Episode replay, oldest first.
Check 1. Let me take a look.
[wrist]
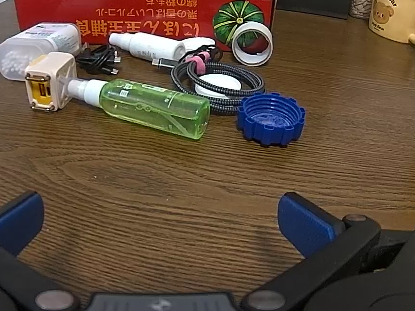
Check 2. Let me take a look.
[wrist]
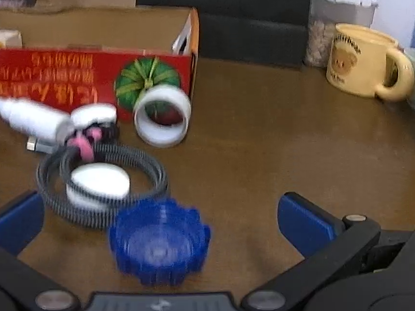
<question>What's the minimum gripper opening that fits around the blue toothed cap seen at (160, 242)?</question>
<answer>5.3 cm</answer>
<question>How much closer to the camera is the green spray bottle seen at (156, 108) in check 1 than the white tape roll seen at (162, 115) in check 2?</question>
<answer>4.6 cm</answer>
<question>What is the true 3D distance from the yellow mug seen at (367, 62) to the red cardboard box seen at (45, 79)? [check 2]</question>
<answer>38.2 cm</answer>
